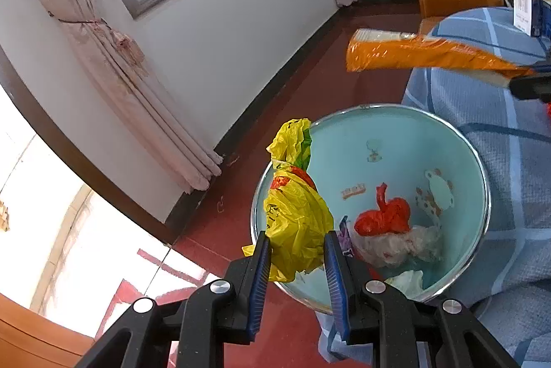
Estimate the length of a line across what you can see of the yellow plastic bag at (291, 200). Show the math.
Real size ≈ 3.1 cm
Opposite edges: (263, 203), (322, 198)
Size in pixels = √((322 − 263)² + (203 − 198)²) = 59 px
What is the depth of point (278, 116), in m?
1.45
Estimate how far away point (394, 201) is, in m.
0.36
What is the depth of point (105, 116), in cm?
72.5
